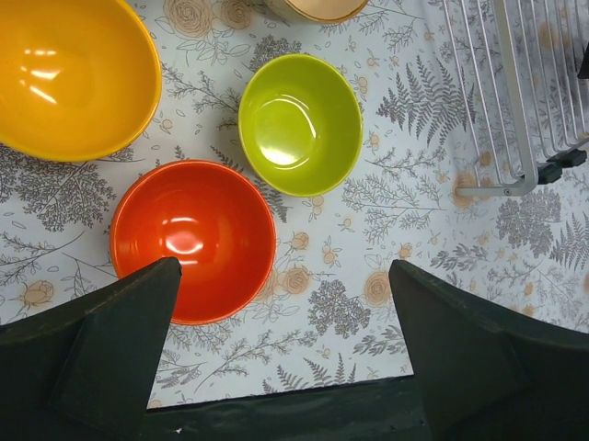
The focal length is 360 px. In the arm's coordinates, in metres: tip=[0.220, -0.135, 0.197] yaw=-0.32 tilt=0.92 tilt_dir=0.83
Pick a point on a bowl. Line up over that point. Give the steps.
Bowl: pixel (195, 211)
Where the gripper would land: (193, 235)
Gap right in the picture ≈ 0.001 m
Gap up in the picture ≈ 0.019 m
Picture right, in the arm's axes = (cos(yaw), sin(yaw)) = (cos(-0.32), sin(-0.32)) = (0.949, -0.315)
Picture up, in the arm's axes = (-sin(yaw), cos(yaw)) = (0.315, 0.949)
Move = gap right × picture right + gap up × picture up = 0.001 × (0.949, -0.315) + 0.019 × (0.315, 0.949) = (0.007, 0.018) m
Target = tip + move = (0.220, -0.135) + (0.007, 0.018) = (0.227, -0.117) m
Length of the move = √(0.007² + 0.018²) = 0.019 m
Lined up already (within 0.02 m)? 0.019 < 0.02, so yes
